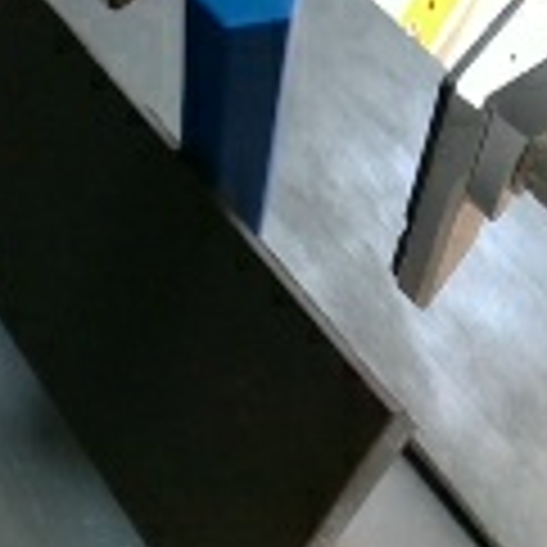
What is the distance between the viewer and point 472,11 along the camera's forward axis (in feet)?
1.807

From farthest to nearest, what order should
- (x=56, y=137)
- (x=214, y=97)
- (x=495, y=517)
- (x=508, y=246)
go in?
(x=508, y=246)
(x=495, y=517)
(x=56, y=137)
(x=214, y=97)

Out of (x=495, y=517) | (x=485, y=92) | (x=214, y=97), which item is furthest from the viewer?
(x=495, y=517)

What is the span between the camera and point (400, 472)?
0.331 metres

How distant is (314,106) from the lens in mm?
447

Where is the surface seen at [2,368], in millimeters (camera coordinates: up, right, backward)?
(-15, -57, -144)

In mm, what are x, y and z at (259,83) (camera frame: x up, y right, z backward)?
(26, -3, -131)

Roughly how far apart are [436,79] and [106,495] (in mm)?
391

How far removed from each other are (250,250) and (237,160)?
15 mm

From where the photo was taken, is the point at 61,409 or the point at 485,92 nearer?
the point at 485,92

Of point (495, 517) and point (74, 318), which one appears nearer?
point (74, 318)

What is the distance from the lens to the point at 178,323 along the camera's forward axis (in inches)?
5.61

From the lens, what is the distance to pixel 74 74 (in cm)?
15.3

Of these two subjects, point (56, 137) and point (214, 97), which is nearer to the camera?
point (214, 97)

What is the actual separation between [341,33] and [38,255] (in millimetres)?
363

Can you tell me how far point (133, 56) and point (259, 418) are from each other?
0.336 meters

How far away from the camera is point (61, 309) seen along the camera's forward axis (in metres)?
0.152

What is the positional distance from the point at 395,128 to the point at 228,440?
339 mm

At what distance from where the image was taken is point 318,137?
0.436 m

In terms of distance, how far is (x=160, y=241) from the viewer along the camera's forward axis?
14.5 cm

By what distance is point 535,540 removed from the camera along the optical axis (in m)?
0.346

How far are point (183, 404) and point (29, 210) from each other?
0.050 m

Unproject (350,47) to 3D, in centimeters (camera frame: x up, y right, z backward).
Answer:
(11.4, 5.1, -47.8)
